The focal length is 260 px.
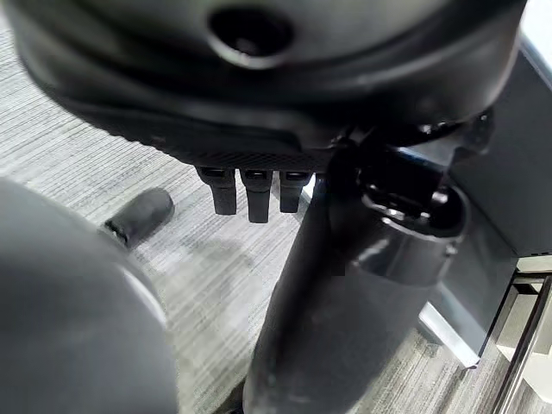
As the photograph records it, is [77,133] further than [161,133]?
Yes

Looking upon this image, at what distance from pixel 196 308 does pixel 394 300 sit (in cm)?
56.3

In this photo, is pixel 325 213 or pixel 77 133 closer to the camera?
pixel 325 213

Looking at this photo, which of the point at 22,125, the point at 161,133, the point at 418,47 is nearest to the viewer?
the point at 418,47

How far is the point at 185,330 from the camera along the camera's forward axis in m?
0.539

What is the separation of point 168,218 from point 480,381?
0.955 m

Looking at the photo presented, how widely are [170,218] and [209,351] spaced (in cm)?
29.4

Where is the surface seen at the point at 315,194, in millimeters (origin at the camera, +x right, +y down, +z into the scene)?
(8, -6, 74)

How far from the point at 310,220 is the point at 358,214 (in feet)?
0.052

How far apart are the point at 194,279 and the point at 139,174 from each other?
258 mm

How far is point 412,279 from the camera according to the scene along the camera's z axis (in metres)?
0.062

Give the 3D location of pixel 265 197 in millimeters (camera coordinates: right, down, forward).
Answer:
(-15, -13, 170)

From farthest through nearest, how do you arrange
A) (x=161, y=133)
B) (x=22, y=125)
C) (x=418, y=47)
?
(x=22, y=125)
(x=161, y=133)
(x=418, y=47)

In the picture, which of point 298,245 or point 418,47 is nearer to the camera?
point 418,47

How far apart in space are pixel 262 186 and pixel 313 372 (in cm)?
9.3

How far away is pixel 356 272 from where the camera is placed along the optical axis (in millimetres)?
63

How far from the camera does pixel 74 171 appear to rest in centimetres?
53.4

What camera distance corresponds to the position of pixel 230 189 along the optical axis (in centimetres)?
14.0

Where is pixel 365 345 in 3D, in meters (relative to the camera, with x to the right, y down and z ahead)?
(0.022, 0.036, 0.073)

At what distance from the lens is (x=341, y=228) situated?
64mm

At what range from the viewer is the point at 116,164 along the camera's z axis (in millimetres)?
560

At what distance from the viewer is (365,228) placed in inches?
2.39

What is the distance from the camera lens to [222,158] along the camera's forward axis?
0.078 metres
